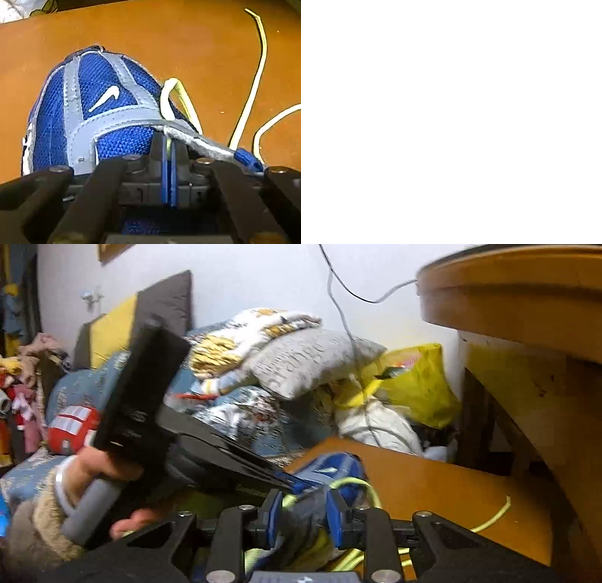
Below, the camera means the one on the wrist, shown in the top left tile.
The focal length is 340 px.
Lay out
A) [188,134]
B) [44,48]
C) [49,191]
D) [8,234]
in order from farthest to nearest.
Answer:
1. [44,48]
2. [188,134]
3. [49,191]
4. [8,234]

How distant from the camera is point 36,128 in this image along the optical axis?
0.580 ft

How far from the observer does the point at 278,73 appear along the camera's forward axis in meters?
0.296

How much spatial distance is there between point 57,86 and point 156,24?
0.576 ft

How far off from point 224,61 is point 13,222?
266 millimetres

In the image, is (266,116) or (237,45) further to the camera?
(237,45)

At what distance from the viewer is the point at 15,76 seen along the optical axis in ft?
0.909

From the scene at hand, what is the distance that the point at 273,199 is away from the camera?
0.088 meters

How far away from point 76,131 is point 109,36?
6.85 inches

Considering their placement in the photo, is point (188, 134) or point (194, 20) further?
point (194, 20)

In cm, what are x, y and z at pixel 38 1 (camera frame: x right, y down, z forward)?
(-28.1, -28.7, 75.7)

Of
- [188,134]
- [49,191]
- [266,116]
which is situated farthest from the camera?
[266,116]

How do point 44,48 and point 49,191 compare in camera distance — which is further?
point 44,48

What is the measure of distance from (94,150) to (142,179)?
57mm

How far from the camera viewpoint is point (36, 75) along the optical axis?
0.919 feet

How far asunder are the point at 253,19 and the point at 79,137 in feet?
0.863

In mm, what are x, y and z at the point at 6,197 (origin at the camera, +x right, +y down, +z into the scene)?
(-39, 22, 84)

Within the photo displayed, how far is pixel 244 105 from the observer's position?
27.3 centimetres

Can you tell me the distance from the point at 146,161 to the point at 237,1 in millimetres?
308

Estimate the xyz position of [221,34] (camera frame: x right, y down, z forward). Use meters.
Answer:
(0.072, -0.088, 0.325)

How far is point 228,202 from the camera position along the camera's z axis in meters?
0.084

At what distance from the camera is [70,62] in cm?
19.4

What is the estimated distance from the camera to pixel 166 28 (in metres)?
0.326
